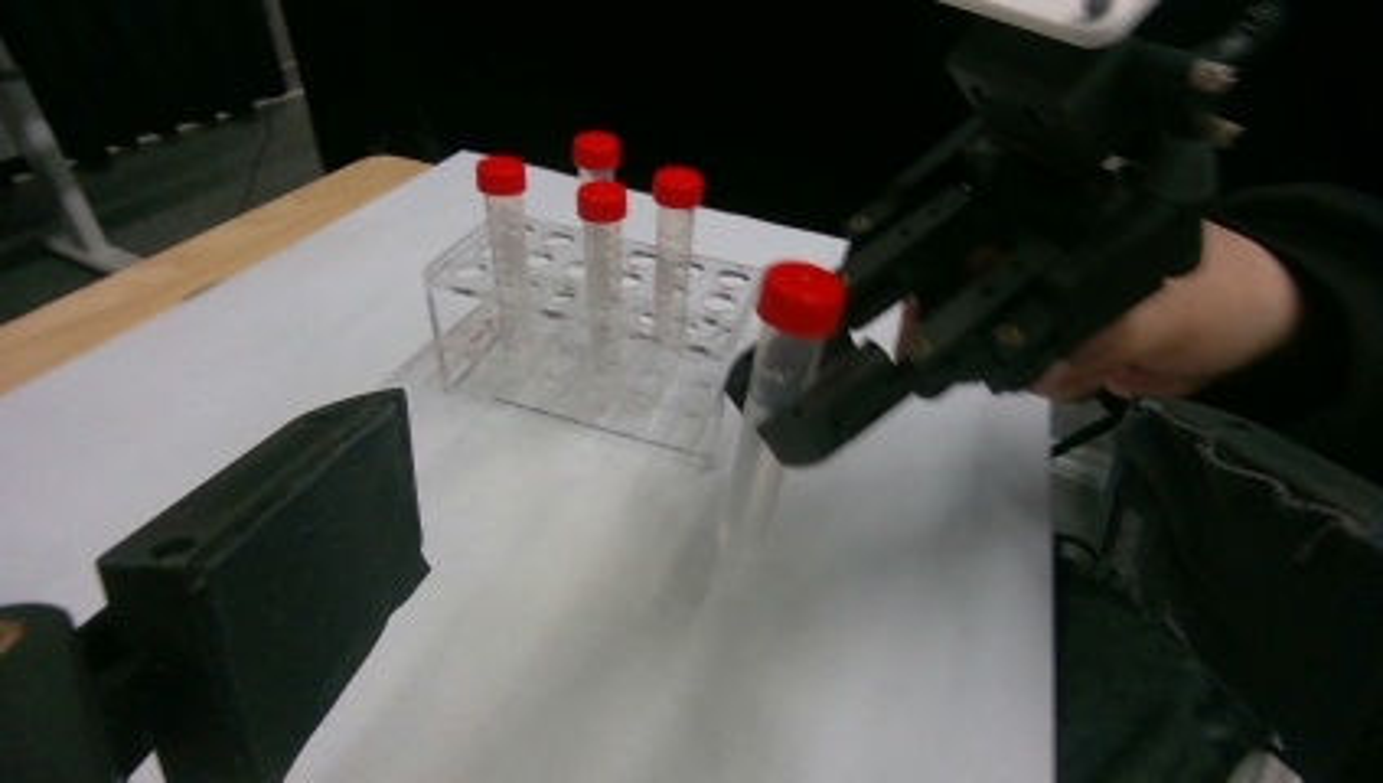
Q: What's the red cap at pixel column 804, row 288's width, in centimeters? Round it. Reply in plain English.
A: Edge to edge, the red cap at pixel column 804, row 288 spans 2 cm.
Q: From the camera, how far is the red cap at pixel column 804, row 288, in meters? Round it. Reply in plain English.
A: The red cap at pixel column 804, row 288 has a depth from the camera of 0.17 m.
